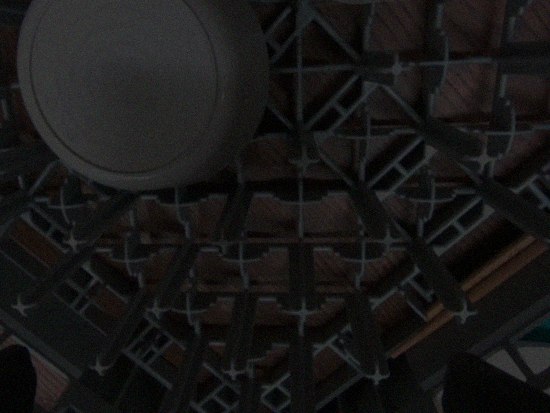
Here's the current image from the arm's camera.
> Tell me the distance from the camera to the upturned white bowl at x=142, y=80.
174 mm
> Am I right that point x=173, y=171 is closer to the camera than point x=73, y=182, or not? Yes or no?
Yes
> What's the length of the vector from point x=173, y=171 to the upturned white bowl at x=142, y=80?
40 mm
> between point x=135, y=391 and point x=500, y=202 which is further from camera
Point x=135, y=391
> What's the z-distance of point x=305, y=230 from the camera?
285 mm
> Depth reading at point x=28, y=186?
274 mm
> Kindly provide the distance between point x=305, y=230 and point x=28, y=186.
187 mm
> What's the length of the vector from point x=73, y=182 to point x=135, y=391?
155 mm
